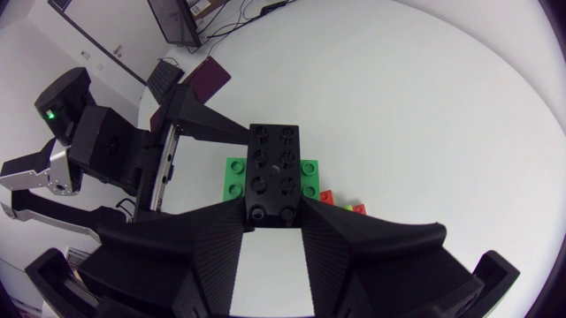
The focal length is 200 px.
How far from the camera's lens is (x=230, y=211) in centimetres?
7.5

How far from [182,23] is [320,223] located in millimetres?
825

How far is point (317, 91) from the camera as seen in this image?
0.376 metres

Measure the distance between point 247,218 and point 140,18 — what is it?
8.977 ft

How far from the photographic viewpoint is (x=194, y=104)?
5.96 inches

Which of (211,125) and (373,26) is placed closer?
(211,125)

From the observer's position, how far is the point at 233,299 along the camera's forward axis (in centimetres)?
26.8

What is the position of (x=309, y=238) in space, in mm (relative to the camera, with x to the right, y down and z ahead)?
(15, 40, 82)

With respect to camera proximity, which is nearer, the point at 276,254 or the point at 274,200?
the point at 274,200

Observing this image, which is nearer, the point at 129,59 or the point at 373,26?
the point at 373,26

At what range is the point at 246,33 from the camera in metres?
0.639

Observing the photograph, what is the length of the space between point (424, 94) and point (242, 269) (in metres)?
0.432

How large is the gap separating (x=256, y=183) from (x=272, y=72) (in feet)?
1.335

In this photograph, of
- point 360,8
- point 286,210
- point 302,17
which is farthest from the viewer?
point 302,17

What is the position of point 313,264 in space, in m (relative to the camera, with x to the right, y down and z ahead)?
(0.016, 0.048, 0.072)

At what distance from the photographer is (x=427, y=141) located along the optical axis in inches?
9.52

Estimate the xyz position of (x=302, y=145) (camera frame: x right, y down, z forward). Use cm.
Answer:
(4.7, -0.6, 34.1)

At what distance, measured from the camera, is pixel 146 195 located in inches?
5.37

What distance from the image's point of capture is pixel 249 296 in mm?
261

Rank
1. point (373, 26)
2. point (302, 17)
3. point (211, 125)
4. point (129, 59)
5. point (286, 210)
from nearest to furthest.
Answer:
point (286, 210), point (211, 125), point (373, 26), point (302, 17), point (129, 59)

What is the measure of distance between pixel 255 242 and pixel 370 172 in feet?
0.689

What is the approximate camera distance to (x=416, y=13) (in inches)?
13.53

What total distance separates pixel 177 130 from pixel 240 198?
108 mm
